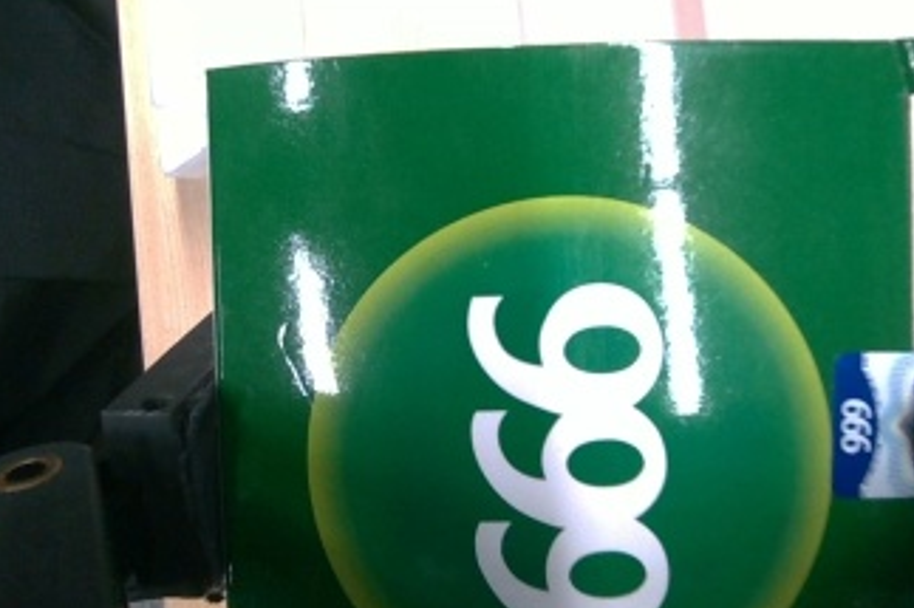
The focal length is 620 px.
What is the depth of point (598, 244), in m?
0.066
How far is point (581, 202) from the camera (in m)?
0.066
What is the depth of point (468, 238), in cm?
6.7
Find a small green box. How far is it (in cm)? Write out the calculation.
Position in the image: (564, 244)
Edges: (219, 330), (912, 330)
Size in pixels = 912 − 219 = 693 px
True size ≈ 7.8 cm
Depth = focal length × true size ÷ size in pixels = 620 × 7.8 ÷ 693 = 7.0 cm
